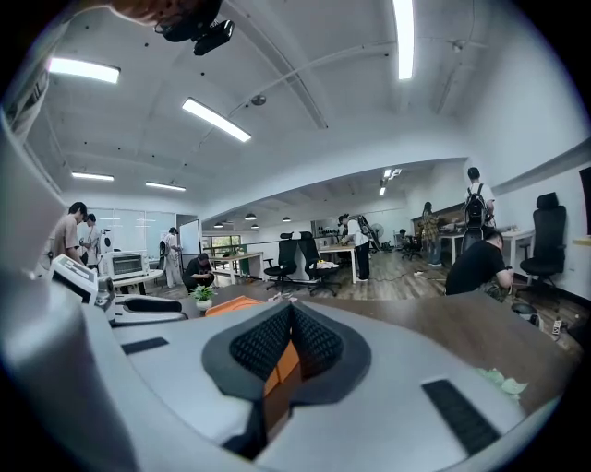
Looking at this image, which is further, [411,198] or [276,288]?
[411,198]

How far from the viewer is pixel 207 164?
3.81 meters

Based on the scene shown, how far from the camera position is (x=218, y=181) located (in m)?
4.52

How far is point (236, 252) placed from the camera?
3.36 metres

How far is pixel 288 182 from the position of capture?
3175mm

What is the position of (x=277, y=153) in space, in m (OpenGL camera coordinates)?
(-0.434, 2.068, -3.290)

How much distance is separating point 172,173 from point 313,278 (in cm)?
563.3

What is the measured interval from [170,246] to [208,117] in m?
3.25

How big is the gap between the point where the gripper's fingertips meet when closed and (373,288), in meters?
2.73

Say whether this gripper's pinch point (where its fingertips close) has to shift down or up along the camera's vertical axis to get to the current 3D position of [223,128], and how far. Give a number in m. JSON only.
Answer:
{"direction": "up", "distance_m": 1.690}

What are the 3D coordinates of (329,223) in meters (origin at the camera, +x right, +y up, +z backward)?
(1.373, 0.399, -5.399)

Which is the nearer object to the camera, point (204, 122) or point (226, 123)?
point (226, 123)

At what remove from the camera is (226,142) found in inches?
119.46

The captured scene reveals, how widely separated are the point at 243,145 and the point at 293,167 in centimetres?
157.7

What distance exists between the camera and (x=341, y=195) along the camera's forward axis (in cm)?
513.7

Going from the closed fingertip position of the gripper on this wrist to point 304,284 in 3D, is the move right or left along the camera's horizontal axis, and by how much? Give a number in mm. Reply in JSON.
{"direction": "right", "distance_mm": 220}

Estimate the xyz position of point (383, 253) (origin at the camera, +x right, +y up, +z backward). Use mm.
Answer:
(3910, -894, -5477)

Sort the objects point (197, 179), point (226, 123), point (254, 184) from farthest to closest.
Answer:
point (197, 179) → point (254, 184) → point (226, 123)

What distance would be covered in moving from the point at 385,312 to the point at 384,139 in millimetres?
3080

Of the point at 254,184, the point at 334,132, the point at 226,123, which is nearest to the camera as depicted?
the point at 226,123

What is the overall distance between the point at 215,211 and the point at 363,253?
4.89 meters

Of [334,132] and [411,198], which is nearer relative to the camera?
[334,132]

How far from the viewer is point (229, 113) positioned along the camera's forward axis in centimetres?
217.5

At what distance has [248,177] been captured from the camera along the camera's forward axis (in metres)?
3.78

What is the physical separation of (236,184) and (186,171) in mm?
2007

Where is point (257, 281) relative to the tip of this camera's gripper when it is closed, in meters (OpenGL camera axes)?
(-0.930, -1.160, -3.244)

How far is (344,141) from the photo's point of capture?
2.50 meters
